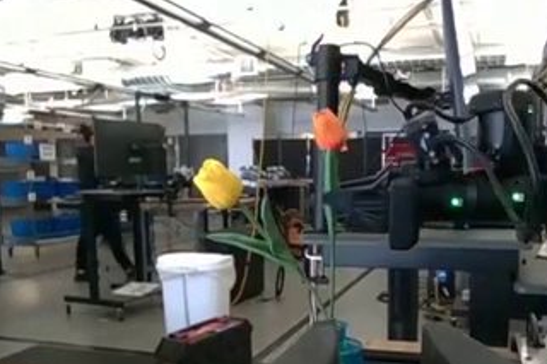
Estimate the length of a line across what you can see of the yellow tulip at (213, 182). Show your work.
True size ~ 4.5 cm
Edge pixels: (199, 171), (238, 202)
Size in pixels = sqrt((238 - 199)**2 + (202 - 171)**2) = 50 px
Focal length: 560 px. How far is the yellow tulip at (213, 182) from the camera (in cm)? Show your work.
Depth = focal length * true size / size in pixels = 560 * 4.5 / 50 = 50.4 cm
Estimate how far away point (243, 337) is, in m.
2.631
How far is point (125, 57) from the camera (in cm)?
534.8
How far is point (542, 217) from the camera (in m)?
0.562
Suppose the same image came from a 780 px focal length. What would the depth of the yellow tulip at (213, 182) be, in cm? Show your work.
Depth = focal length * true size / size in pixels = 780 * 4.5 / 50 = 70.2 cm
